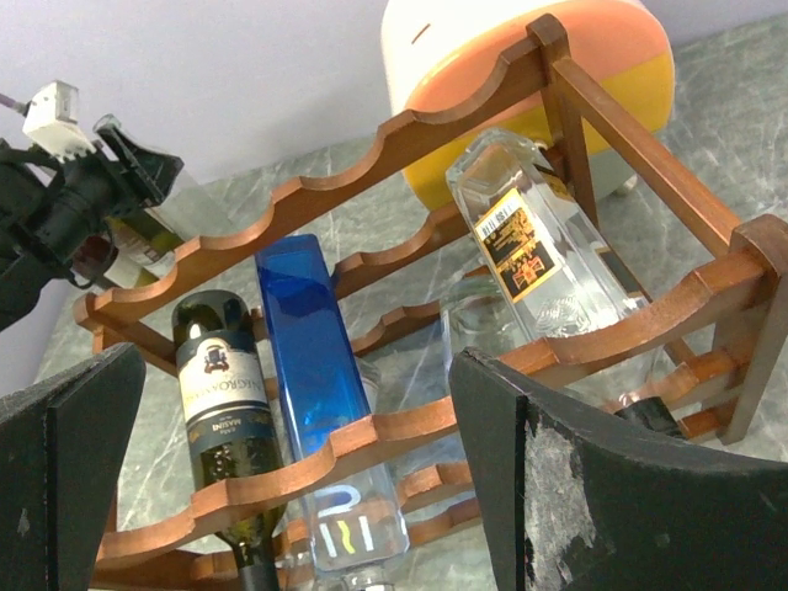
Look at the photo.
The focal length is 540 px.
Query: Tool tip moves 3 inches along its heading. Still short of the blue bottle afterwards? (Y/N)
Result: N
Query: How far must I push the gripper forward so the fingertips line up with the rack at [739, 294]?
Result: For the fingertips to be even with the rack, the arm must advance 2.8 inches.
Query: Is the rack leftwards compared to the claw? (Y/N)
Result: N
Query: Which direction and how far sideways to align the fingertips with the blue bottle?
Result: The side-to-side move that centers the gripper on the blue bottle is 1.1 inches right.
